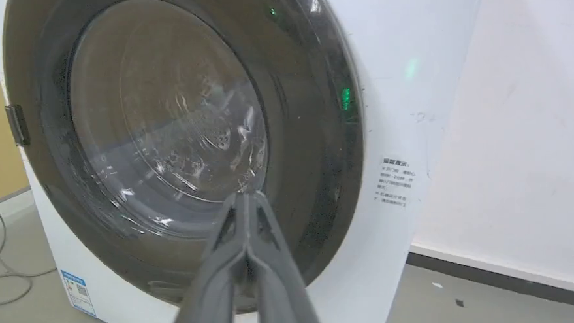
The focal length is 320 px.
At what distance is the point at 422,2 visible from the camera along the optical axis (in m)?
0.269

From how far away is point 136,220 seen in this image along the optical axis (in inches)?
18.46

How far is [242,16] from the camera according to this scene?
0.897 ft

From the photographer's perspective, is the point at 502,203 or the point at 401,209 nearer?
the point at 401,209

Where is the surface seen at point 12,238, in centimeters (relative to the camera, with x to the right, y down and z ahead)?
(-87.4, 24.4, 88.4)

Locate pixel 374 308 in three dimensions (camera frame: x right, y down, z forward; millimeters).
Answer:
(106, 179, 390)

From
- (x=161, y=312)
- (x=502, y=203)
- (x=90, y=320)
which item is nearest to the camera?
(x=161, y=312)

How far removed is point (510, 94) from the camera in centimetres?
73.5

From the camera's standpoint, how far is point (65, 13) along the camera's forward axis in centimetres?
33.9

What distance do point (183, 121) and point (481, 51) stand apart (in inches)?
25.30

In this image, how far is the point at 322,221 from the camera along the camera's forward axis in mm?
318

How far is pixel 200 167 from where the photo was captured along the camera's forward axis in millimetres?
436

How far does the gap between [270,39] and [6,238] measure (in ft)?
3.684

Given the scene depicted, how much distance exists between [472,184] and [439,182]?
7.0 centimetres

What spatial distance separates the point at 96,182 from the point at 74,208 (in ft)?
0.188

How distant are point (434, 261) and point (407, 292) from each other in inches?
5.21

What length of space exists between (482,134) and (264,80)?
2.172 feet

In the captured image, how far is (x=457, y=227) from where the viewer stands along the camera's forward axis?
0.866 metres

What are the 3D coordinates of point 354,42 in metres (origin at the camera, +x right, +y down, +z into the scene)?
(0.057, -0.102, 0.293)

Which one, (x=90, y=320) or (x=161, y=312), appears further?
(x=90, y=320)

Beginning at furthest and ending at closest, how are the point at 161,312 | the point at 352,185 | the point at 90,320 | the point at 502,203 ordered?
the point at 502,203 → the point at 90,320 → the point at 161,312 → the point at 352,185

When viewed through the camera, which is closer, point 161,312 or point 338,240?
point 338,240

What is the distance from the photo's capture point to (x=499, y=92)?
2.429 feet
